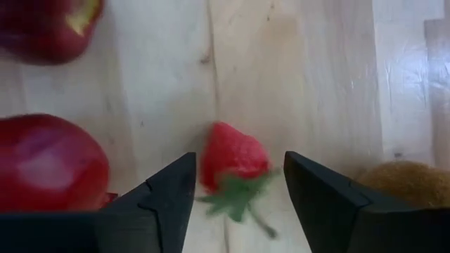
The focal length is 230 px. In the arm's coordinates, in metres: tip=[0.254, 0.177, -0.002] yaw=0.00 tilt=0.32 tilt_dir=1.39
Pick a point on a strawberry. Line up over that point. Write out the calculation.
Strawberry: at (232, 165)
Going straight down, the gripper lands at: (245, 164)
Gap right in the picture ≈ -0.008 m
Gap up in the picture ≈ 0.002 m
Picture right, in the arm's axes = (cos(yaw), sin(yaw)) = (cos(0.00), sin(0.00)) = (1.000, 0.000)
Picture up, in the arm's axes = (-sin(yaw), cos(yaw)) = (0.000, 1.000)
Move = gap right · picture right + gap up · picture up = -0.008 · (1.000, 0.000) + 0.002 · (0.000, 1.000) = (-0.008, 0.002) m
Goal = tip + move = (0.254, 0.177) + (-0.008, 0.002) = (0.246, 0.179) m
Distance to move = √((-0.008)² + 0.002²) = 0.008 m
Lined up before moving (within 0.02 m)? 0.008 < 0.02, so yes
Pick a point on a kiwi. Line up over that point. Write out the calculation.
Kiwi: at (412, 184)
Going straight down, the gripper lands at: (245, 164)
Gap right in the picture ≈ 0.068 m
Gap up in the picture ≈ -0.006 m
Picture right, in the arm's axes = (cos(yaw), sin(yaw)) = (cos(0.00), sin(0.00)) = (1.000, 0.000)
Picture up, in the arm's axes = (-sin(yaw), cos(yaw)) = (0.000, 1.000)
Move = gap right · picture right + gap up · picture up = 0.068 · (1.000, 0.000) + (-0.006) · (0.000, 1.000) = (0.068, -0.006) m
Goal = tip + move = (0.254, 0.177) + (0.068, -0.006) = (0.322, 0.171) m
Distance to move = √(0.068² + (-0.006)²) = 0.068 m
Lined up before moving (within 0.02 m)? 0.068 ≥ 0.02, so no
